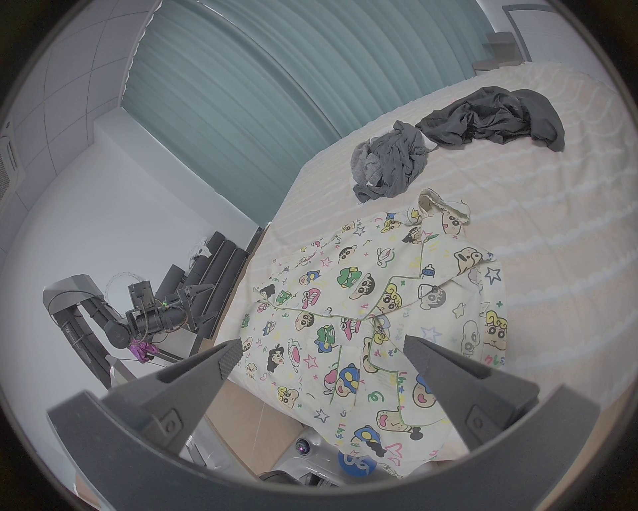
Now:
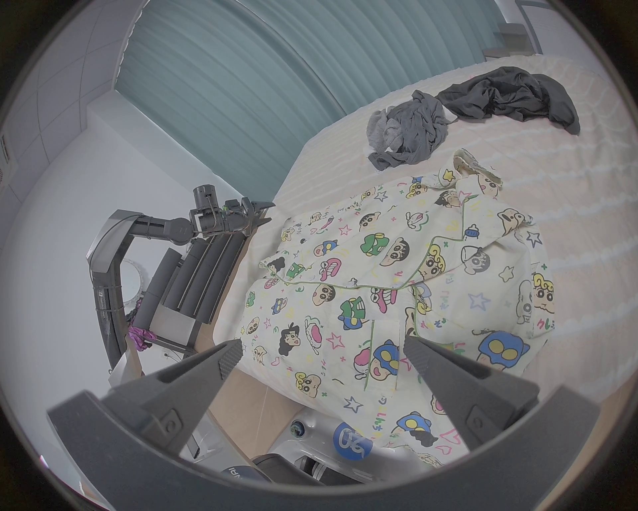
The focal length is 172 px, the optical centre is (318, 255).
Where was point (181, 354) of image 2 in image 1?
hidden
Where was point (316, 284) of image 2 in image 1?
[299, 311]
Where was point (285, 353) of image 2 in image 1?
[272, 370]
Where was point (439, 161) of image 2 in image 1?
[413, 195]
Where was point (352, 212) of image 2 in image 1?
[332, 245]
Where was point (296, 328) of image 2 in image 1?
[281, 349]
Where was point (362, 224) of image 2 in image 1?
[341, 256]
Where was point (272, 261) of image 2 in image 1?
[264, 288]
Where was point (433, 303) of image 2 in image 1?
[390, 334]
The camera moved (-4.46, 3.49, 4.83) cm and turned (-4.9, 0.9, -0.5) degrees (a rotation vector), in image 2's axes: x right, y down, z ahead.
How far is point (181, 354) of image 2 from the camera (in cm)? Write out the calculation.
Same point in image 1: hidden, so can't triangulate
Depth by eye ≈ 147.7 cm
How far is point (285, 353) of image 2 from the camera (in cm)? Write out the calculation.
Same point in image 1: (272, 370)
Lens distortion: too large to triangulate
Depth by eye ≈ 28.4 cm
